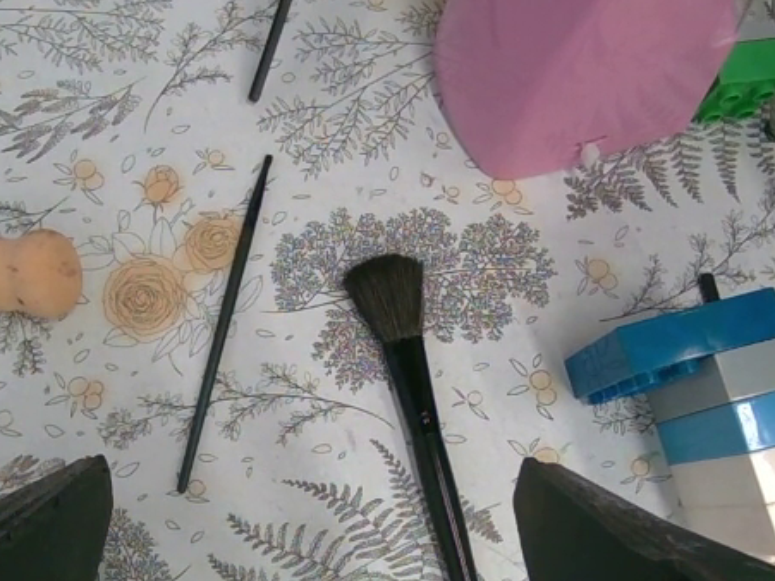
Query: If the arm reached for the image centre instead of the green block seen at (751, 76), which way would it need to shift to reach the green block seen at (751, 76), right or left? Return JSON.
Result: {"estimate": "right"}
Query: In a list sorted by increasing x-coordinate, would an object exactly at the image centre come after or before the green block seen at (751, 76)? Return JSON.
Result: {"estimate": "before"}
